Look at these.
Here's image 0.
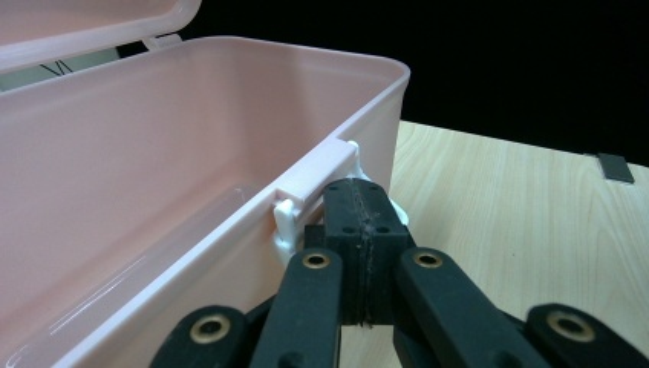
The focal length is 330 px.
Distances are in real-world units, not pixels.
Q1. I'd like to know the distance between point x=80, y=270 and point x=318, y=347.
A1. 8.7 in

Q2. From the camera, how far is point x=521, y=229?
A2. 9.9 in

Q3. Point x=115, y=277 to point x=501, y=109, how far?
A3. 24.0 in

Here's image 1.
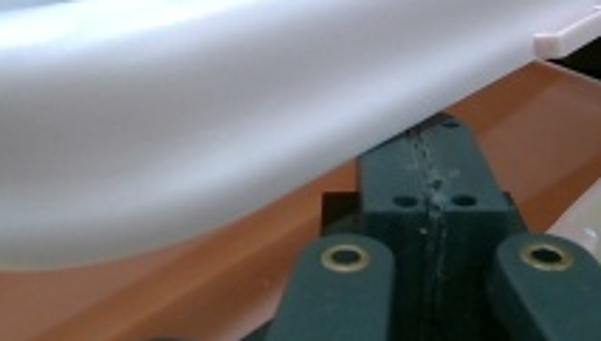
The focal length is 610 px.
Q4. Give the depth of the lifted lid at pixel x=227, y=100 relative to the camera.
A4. 3.0 in

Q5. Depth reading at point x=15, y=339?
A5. 9.8 in

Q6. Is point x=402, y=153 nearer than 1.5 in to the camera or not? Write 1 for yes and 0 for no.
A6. 0

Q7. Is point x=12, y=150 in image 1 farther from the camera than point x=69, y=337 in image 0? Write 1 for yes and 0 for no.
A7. 0

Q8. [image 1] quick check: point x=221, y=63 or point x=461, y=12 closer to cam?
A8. Point x=221, y=63

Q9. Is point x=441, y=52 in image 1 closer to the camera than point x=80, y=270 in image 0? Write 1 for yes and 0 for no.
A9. 1

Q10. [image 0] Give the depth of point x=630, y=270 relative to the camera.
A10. 8.6 in

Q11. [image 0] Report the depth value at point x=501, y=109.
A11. 22.8 in

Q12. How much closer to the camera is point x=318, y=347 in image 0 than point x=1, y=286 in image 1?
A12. 7.3 in

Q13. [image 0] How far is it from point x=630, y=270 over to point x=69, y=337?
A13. 13.8 in

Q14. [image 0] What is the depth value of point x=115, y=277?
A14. 8.9 in

